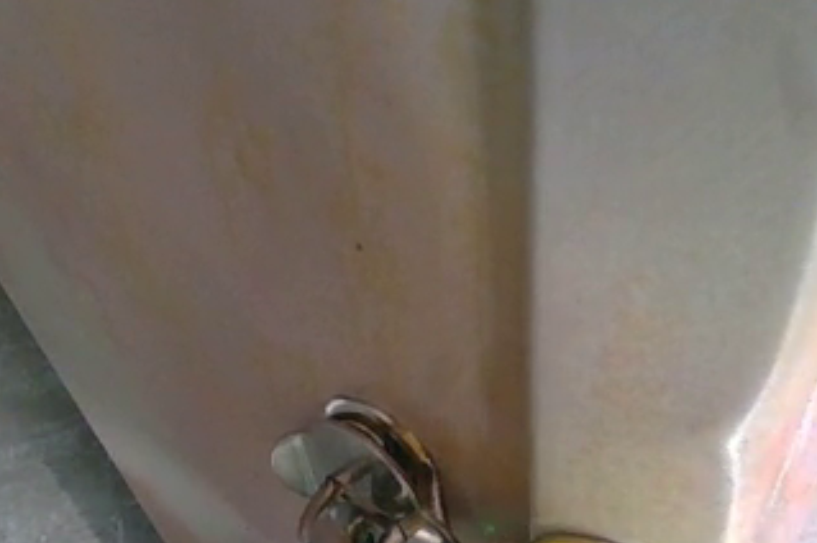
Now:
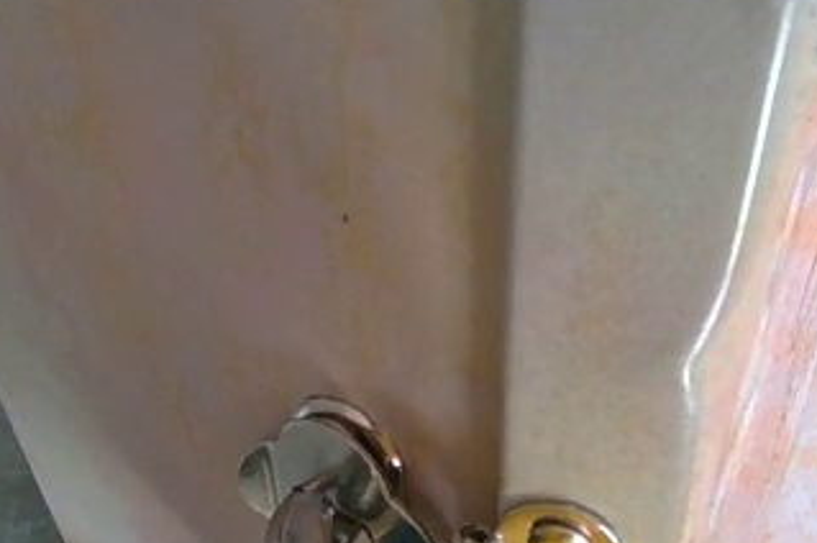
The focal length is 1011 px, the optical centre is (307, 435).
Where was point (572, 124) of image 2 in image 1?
moved
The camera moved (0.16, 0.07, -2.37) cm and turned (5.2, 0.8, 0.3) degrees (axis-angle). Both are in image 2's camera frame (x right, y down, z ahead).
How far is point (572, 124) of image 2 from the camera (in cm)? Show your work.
Same point in image 1: it moved, so can't triangulate
Estimated depth ≈ 5.9 cm
